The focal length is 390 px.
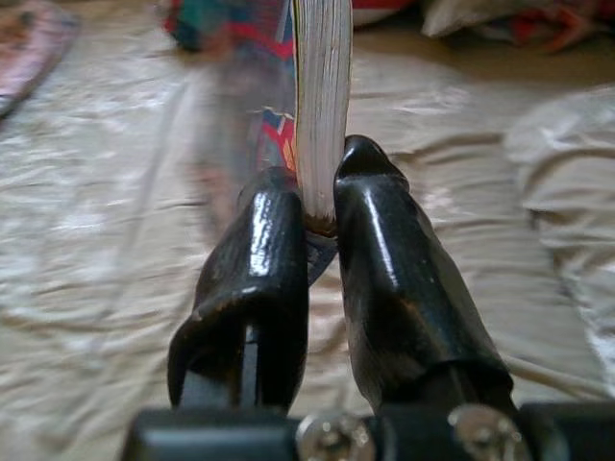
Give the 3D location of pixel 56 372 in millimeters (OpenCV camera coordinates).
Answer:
(-279, 162, 435)

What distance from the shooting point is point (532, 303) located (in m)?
0.435

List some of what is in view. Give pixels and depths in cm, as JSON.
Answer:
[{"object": "book", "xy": [323, 106], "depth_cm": 7.4}]

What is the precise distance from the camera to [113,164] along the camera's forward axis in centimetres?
68.1

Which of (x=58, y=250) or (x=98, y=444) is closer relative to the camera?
(x=98, y=444)

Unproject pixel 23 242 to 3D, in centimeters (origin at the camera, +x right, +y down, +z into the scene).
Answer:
(-41.7, 2.1, 57.5)

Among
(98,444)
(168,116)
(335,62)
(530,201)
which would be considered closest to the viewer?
(335,62)

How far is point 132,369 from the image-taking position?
430 mm

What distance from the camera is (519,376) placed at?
1.259 ft

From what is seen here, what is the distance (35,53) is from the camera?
0.894 m

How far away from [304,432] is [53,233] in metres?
0.649

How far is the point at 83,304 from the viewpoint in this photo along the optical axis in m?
0.492

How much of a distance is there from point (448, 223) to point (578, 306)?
180 millimetres

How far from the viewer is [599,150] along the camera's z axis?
17.20 inches

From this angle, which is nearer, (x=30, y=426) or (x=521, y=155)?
(x=30, y=426)

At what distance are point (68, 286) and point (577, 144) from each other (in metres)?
0.666

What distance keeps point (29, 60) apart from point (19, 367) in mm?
750

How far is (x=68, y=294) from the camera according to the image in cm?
50.5
